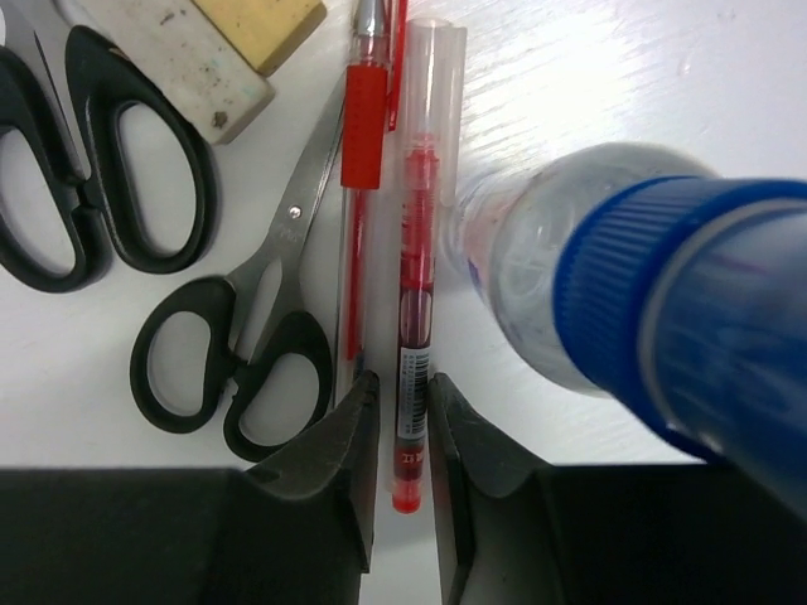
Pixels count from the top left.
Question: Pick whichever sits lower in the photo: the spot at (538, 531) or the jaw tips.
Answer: the spot at (538, 531)

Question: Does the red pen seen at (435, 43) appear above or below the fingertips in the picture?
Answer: above

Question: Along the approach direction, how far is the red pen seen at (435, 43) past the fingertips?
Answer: approx. 4.8 centimetres

